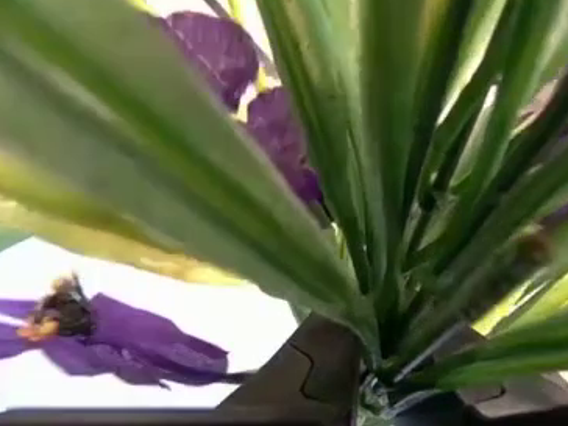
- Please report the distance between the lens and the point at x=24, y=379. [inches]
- 12.2 inches
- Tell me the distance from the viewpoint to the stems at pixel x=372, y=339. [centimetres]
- 8.9 centimetres
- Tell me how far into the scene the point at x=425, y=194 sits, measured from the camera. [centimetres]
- 8.8 centimetres
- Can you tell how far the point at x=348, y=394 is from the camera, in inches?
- 2.4 inches
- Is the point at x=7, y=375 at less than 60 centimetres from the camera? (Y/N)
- Y
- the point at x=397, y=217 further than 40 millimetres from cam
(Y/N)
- Y
